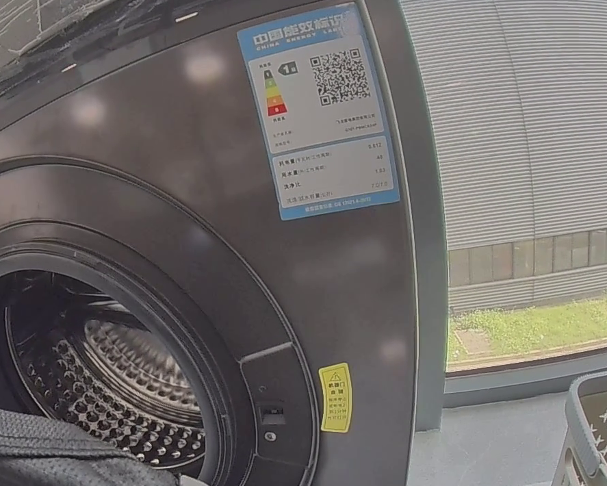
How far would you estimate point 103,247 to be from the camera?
23.0 cm

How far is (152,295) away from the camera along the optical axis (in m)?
0.236

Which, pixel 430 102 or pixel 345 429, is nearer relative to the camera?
pixel 345 429

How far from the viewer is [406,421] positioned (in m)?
0.243

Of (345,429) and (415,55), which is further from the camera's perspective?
(415,55)

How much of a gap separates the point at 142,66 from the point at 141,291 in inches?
6.04

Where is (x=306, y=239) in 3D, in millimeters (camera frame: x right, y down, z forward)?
(2, -2, 218)

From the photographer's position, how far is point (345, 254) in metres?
0.219

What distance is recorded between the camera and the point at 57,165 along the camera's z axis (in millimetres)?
211

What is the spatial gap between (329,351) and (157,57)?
213 millimetres

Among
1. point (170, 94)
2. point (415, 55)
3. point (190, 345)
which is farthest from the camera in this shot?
point (415, 55)

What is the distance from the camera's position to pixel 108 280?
9.11 inches

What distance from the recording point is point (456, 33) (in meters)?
0.772

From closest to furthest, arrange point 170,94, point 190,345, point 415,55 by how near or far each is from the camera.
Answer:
point 170,94, point 190,345, point 415,55

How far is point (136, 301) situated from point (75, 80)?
0.163m

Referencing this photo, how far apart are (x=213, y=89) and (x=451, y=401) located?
38.26 inches

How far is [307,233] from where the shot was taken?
0.713ft

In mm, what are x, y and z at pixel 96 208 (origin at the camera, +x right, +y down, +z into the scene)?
(-141, -28, 221)

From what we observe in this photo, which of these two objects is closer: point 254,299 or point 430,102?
point 254,299

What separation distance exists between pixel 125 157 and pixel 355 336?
0.614 ft

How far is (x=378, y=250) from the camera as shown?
0.717ft

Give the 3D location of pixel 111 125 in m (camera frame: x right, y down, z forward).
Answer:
(-0.117, -0.080, 0.204)

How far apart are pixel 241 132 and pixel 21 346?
428 millimetres
